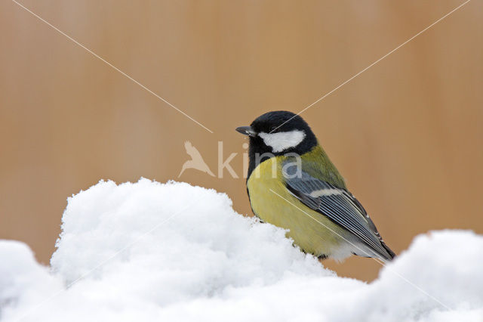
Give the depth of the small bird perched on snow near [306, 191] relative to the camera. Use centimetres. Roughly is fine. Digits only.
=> 35
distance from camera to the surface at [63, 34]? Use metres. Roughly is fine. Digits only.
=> 0.41
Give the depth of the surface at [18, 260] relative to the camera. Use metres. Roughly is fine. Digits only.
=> 0.20
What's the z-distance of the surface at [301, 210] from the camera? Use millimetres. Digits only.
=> 339
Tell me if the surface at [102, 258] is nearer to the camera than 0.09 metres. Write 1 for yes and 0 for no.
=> 0
